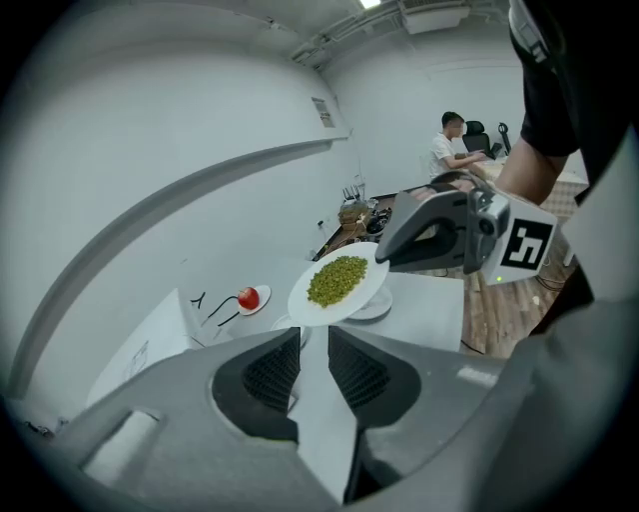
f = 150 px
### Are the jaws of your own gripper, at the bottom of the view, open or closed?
Open

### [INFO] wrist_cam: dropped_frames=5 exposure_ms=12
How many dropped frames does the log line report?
5 frames

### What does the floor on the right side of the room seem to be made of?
It seems to be made of wood or wood-look planks.

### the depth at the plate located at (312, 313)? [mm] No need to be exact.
170 millimeters

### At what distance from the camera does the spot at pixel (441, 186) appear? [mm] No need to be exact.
130 millimeters

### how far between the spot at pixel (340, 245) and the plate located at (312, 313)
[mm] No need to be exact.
2055 millimeters

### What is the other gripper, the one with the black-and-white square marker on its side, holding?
A white plate of green bits

